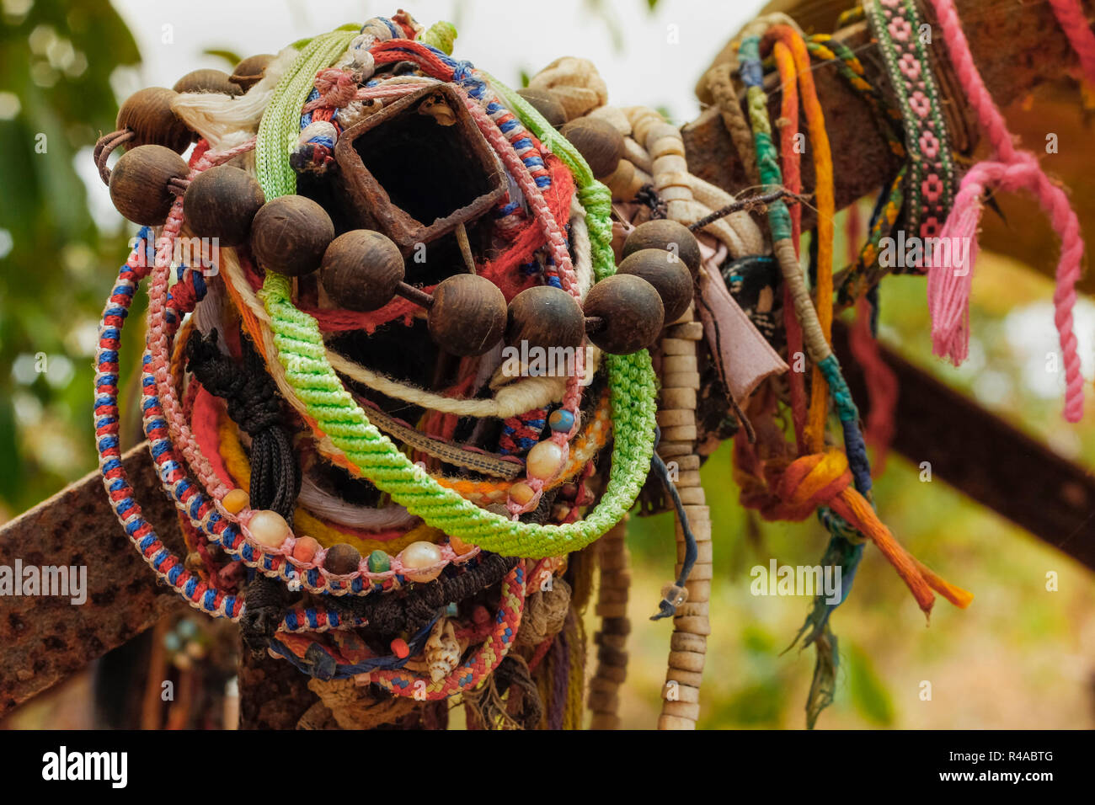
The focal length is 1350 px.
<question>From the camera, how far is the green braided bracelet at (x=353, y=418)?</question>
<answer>About 18.1 cm.</answer>
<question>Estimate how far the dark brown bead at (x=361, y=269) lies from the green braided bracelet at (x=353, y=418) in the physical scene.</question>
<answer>About 2.0 cm.</answer>
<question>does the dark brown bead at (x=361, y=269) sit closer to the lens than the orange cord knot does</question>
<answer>Yes.</answer>
